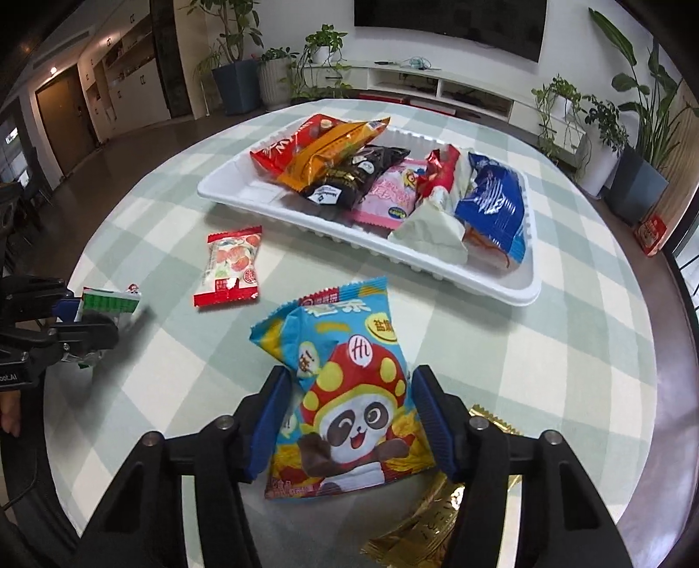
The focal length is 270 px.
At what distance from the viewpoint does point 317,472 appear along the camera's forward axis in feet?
0.290

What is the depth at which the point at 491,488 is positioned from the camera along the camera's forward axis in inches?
1.85

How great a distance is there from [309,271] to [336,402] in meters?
0.103

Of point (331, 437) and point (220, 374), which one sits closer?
point (331, 437)

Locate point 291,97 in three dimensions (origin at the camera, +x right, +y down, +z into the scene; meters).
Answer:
(-0.464, -1.637, 1.628)

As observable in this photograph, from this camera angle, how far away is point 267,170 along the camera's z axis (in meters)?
0.248

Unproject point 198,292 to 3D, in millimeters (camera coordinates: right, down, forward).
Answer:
(-99, -7, 155)

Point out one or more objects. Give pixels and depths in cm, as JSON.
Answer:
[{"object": "gold pack", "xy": [437, 515], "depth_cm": 8.1}, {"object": "blue panda bag", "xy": [345, 393], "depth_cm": 9.4}]

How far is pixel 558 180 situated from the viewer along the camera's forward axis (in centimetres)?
27.3

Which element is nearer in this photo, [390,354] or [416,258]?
[390,354]

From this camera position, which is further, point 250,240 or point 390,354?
point 250,240

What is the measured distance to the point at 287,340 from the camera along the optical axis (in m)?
0.109

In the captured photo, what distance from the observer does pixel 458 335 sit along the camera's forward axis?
14.9cm

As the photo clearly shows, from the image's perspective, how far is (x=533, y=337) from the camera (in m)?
0.147

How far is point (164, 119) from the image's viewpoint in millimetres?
2075

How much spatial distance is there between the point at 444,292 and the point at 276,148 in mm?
193

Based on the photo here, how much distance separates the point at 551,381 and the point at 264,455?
16.5 cm

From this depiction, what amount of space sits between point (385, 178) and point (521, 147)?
312 mm
